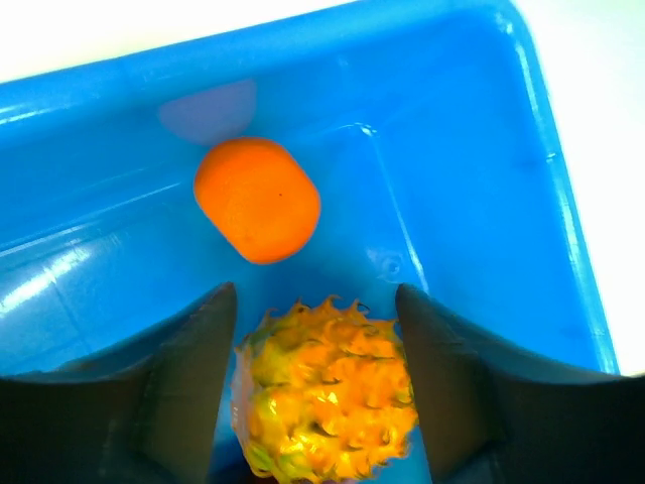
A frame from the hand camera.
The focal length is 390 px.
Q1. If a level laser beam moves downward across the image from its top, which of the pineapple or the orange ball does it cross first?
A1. the orange ball

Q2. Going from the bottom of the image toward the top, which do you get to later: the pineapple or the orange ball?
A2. the orange ball

